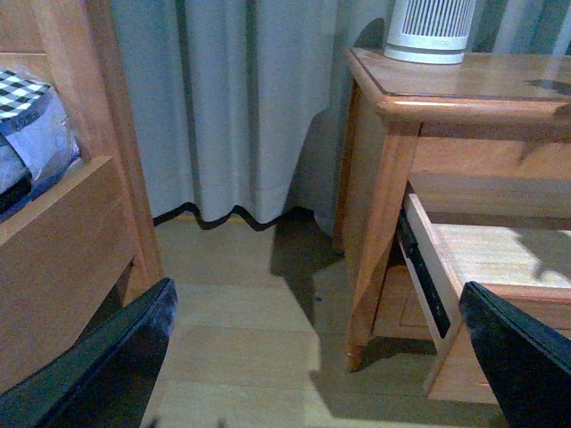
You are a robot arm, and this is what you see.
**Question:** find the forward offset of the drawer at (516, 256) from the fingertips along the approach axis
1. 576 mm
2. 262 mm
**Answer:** 2.

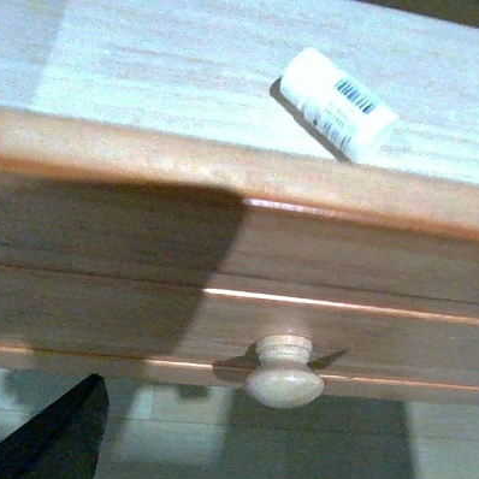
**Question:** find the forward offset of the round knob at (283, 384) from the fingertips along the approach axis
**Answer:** 19 mm

